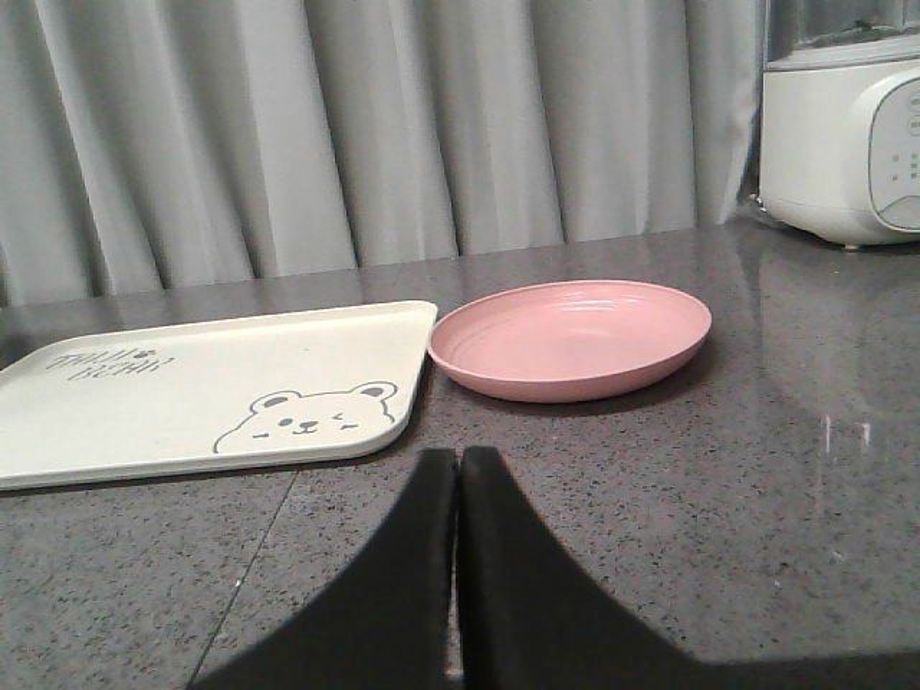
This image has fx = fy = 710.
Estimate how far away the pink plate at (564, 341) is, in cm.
49.1
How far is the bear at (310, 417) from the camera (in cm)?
47.7
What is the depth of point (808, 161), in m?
0.662
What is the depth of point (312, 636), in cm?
6.6
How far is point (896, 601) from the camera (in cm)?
26.5
